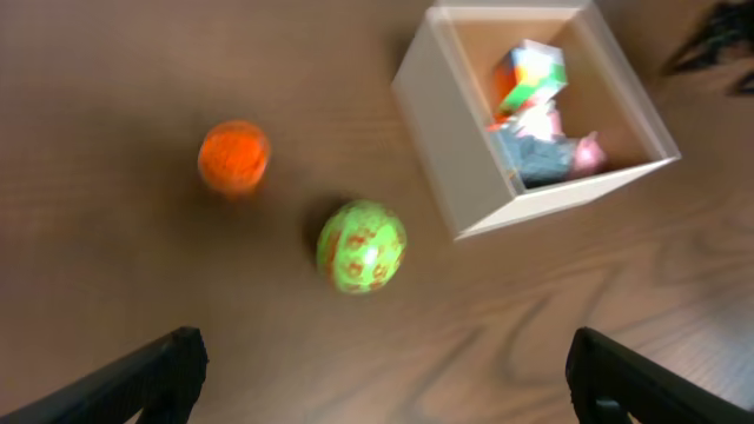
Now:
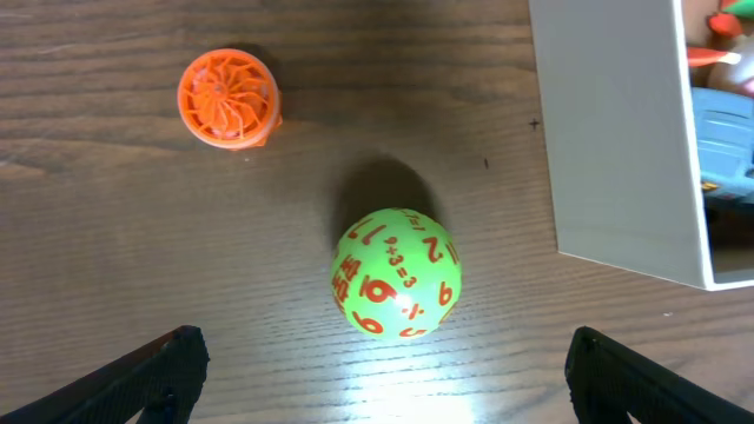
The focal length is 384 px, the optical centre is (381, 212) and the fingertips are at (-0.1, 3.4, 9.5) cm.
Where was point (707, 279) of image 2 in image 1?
[516, 191]
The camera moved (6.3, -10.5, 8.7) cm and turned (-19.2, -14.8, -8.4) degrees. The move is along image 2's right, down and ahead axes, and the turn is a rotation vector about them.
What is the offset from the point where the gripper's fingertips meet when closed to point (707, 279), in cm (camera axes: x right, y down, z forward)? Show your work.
Same point in image 1: (516, 191)
Lens distortion: small
Corrected for the turn = (516, 191) rotated by (19.2, 14.8, 8.4) degrees = (671, 74)
Parallax in y = 74 - 279 = -205 px
Pixels from centre = 74 - 212 = -138 px
Depth = (focal length * move down - pixels from centre * move ahead) / parallax = (384 * (-10.5) - (-138) * 8.7) / (-205) = (-4032 - (-1200.6)) / (-205) = -2831.4 / (-205) = 13.8 cm
Right of the camera: about 11.9 cm
Down from the camera: about 2.4 cm
Offset = (right, down, depth) - fingertips = (11.9, 2.4, 13.8) - (-0.1, 3.4, 9.5) = (12.0, -1.0, 4.3) cm
Between the fingers? no
